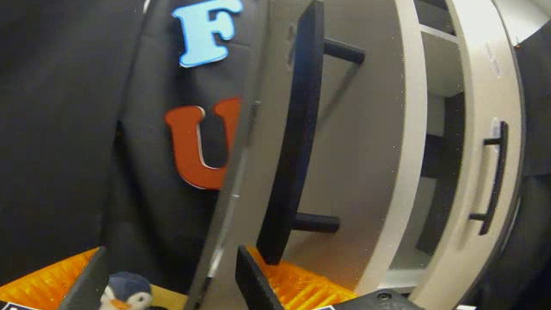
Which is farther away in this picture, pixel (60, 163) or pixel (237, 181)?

Farther: pixel (60, 163)

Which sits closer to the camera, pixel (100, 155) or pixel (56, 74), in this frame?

The closer one is pixel (56, 74).

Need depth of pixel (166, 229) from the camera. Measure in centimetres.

Looks like 95.8 cm.

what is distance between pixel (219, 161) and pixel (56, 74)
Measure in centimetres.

63.7 cm

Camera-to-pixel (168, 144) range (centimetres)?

95.2 cm or so.

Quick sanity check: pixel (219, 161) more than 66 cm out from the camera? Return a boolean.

True

